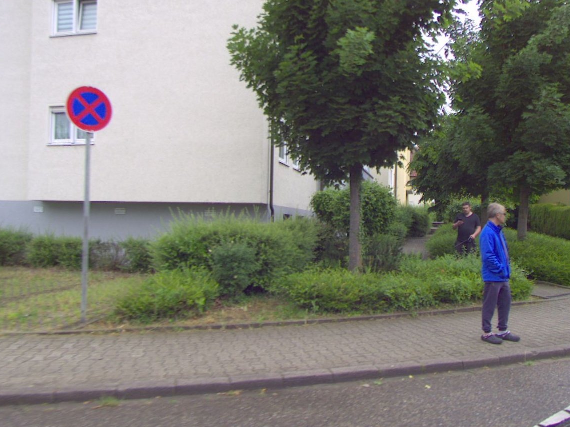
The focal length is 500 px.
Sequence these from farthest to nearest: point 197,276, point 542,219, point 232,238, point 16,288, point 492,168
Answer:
point 542,219 > point 492,168 > point 16,288 > point 232,238 > point 197,276

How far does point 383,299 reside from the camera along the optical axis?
7.49 m

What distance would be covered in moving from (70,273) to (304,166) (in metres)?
6.71

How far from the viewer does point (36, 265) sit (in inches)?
504

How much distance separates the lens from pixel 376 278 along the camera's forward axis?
8.14m

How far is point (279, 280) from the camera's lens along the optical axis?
7554 millimetres

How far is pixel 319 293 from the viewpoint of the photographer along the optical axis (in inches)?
283

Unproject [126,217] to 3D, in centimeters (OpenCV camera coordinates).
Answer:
(-421, 10, 1330)

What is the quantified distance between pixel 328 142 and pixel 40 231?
9561mm

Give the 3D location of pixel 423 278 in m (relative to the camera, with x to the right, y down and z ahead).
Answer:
(2.35, 1.07, 8.39)

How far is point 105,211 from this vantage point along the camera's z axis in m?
13.5

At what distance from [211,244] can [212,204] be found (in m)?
4.91

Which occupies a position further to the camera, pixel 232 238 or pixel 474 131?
pixel 474 131

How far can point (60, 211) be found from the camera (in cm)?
1392

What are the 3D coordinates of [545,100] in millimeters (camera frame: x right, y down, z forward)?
(6104, -2553, 11597)

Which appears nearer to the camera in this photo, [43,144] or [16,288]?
[16,288]

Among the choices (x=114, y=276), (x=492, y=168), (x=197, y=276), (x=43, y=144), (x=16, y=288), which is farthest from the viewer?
(x=43, y=144)

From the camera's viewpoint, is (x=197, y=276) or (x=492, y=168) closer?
(x=197, y=276)

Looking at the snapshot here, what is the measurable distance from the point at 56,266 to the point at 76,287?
3.48 metres

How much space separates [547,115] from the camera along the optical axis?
1118cm

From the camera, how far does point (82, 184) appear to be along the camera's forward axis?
13.1 metres

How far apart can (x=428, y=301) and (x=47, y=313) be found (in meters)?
5.83

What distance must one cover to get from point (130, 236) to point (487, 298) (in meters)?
9.77
